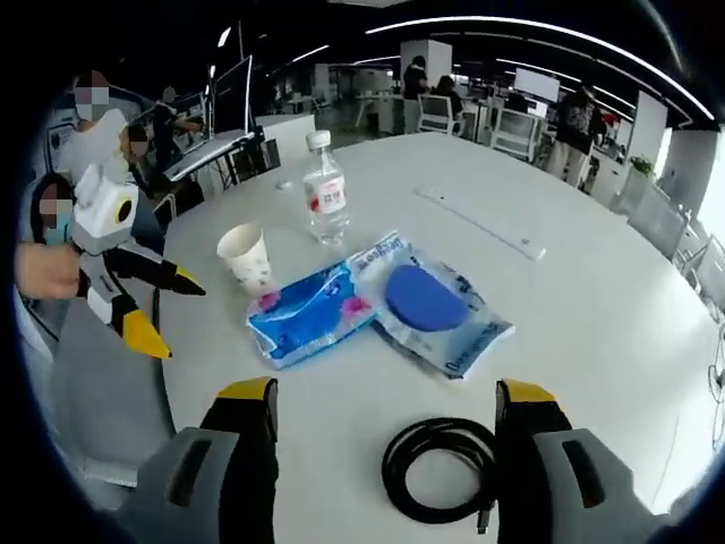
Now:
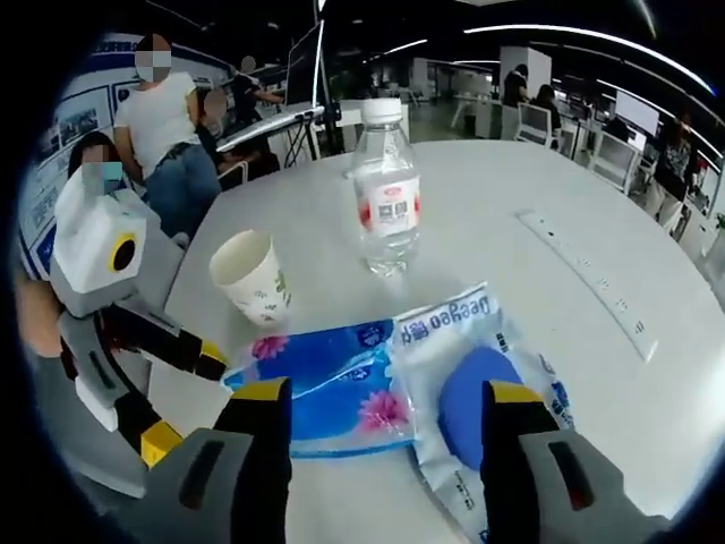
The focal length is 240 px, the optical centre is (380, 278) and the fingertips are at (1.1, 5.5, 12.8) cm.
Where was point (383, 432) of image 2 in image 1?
[358, 317]
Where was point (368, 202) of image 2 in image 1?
[316, 194]
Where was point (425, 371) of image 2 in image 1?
[372, 284]
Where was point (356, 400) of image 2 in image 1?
[335, 305]
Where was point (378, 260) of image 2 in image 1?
[324, 233]
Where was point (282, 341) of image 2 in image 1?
[276, 294]
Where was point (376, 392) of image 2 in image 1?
[347, 299]
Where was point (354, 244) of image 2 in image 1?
[302, 229]
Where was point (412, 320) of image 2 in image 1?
[357, 259]
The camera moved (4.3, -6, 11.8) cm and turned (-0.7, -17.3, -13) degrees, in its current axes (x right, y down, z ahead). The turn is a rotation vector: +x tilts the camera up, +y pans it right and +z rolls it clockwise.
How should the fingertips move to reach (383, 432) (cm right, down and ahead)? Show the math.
In image 1: (358, 317)
Lens distortion: too large to triangulate
Depth ≈ 13.3 cm
Right of the camera ≈ 0.2 cm
Down from the camera ≈ 10.1 cm
From the fingertips = (right, down, depth) − fingertips = (0.2, 10.1, 13.3) − (1.1, 5.5, 12.8) = (-0.9, 4.6, 0.5) cm
Between the fingers? no
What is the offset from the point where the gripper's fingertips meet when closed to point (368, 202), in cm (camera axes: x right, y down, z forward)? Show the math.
In image 1: (316, 194)
Lens distortion: too large to triangulate
Depth ≈ 18.7 cm
Right of the camera ≈ -1.0 cm
Down from the camera ≈ -6.1 cm
From the fingertips = (right, down, depth) − fingertips = (-1.0, -6.1, 18.7) − (1.1, 5.5, 12.8) = (-2.1, -11.6, 5.9) cm
Between the fingers? no
